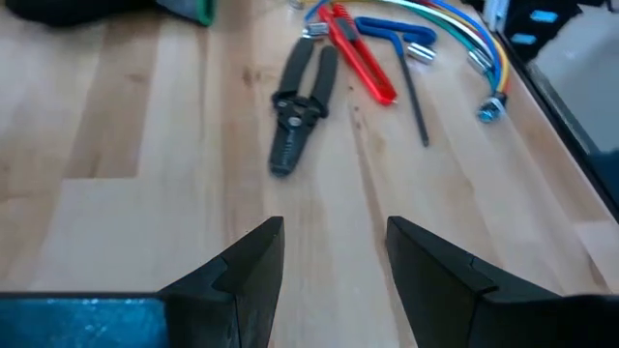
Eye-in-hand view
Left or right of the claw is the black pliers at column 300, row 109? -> Easy: left.
